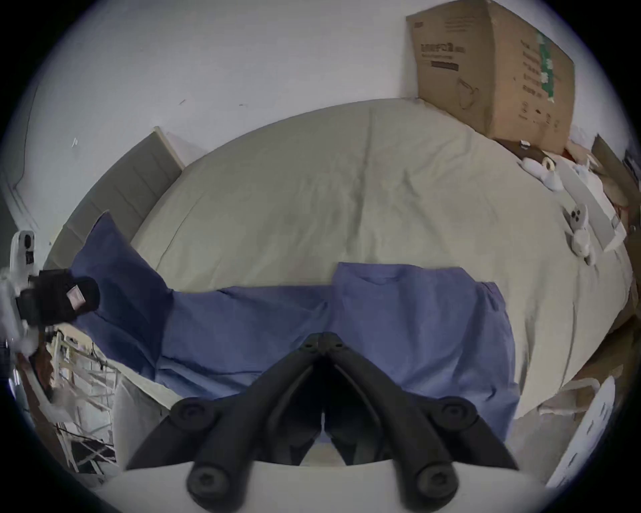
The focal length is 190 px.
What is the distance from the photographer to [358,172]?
0.338 metres

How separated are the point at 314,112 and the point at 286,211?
755 mm

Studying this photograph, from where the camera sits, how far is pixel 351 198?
0.298 meters

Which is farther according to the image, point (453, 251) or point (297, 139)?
point (297, 139)

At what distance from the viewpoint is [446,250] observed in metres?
0.203

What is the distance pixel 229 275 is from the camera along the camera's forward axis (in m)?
0.274

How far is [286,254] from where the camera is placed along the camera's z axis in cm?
26.5

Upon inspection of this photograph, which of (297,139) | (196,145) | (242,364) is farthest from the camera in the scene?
(196,145)

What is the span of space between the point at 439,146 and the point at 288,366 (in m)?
0.502

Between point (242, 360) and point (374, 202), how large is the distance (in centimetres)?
28.2

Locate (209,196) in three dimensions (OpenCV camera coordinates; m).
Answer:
(-0.326, -0.177, 0.477)

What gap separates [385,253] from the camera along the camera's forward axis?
8.80 inches

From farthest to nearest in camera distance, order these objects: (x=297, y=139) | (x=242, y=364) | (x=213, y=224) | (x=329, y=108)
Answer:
(x=329, y=108) → (x=297, y=139) → (x=213, y=224) → (x=242, y=364)

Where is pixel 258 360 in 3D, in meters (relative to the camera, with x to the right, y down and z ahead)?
(-0.067, 0.113, 0.180)

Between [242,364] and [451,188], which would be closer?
[242,364]

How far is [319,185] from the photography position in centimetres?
34.2

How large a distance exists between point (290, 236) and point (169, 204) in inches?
26.76

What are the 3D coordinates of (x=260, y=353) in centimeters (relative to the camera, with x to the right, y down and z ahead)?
(-6.6, 10.6, 18.4)

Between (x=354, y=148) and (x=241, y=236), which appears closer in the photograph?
(x=241, y=236)

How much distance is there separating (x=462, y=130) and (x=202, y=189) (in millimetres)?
857

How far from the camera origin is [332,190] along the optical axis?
322mm

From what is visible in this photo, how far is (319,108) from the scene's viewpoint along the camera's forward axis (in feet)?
2.607

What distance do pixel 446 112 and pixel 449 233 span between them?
0.698 meters
